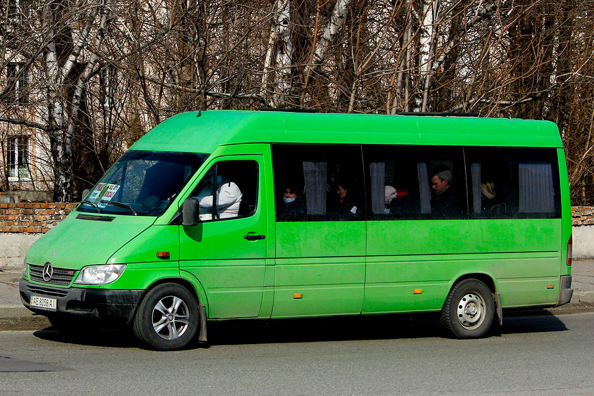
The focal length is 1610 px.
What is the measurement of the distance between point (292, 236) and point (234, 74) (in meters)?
11.4

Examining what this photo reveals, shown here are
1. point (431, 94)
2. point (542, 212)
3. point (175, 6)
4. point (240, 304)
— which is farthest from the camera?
point (431, 94)

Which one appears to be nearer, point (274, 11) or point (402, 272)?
point (402, 272)

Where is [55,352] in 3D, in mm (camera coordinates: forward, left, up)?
(15781, 2365, -1514)

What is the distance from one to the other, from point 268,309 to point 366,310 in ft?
4.87

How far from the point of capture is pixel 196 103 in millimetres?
27483

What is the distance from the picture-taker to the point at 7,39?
27.5 meters

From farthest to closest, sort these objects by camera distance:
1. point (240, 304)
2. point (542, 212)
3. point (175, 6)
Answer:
point (175, 6) → point (542, 212) → point (240, 304)

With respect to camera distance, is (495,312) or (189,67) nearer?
(495,312)

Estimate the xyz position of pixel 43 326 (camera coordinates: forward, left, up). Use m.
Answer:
(18.94, 2.99, -1.51)

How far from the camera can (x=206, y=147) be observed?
54.9 ft

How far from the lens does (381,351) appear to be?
56.2 ft

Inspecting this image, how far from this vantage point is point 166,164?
16.9 m

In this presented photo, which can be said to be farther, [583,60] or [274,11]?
[583,60]

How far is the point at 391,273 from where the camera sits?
18157 mm

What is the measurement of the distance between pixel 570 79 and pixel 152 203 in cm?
2047

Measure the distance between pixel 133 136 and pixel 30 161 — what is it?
3.33m

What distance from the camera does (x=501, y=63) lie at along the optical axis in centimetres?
3244

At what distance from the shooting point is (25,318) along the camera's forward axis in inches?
764

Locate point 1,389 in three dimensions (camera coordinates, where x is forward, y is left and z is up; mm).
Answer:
(12445, 2286, -1477)

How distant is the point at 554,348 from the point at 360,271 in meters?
2.35

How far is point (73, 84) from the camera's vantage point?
2811 centimetres

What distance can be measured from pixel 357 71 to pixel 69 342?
44.0 feet
